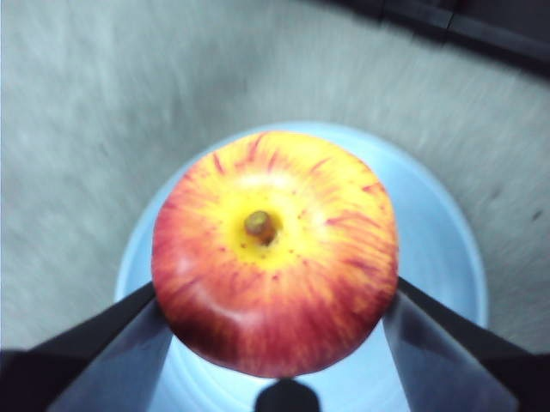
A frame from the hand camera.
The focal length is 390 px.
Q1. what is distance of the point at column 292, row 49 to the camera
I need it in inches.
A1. 11.9 inches

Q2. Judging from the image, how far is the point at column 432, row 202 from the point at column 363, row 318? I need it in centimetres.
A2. 15.1 centimetres

